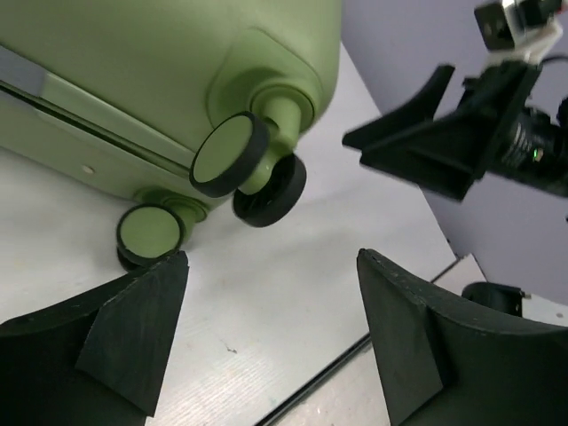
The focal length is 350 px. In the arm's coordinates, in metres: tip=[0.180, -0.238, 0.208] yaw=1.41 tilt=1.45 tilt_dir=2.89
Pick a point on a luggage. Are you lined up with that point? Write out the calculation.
Luggage: at (177, 70)
Going straight down, the gripper lands at: (141, 337)
Gap right in the picture: about -0.050 m, after correcting for the viewing angle (in raw pixels, the point is right of the landing spot)
Gap up in the picture: about 0.117 m
Picture right, in the arm's axes = (cos(yaw), sin(yaw)) = (cos(1.41), sin(1.41)) = (0.160, 0.987)
Picture up, in the arm's axes = (-sin(yaw), cos(yaw)) = (-0.987, 0.160)
Move = gap right * picture right + gap up * picture up = -0.050 * (0.160, 0.987) + 0.117 * (-0.987, 0.160) = (-0.123, -0.031) m
New position = tip + move = (0.180, -0.238) + (-0.123, -0.031) = (0.057, -0.269) m
Distance to move = sqrt((-0.123)^2 + (-0.031)^2) = 0.127 m
Lined up (within 0.02 m)? 0.127 >= 0.02, so no
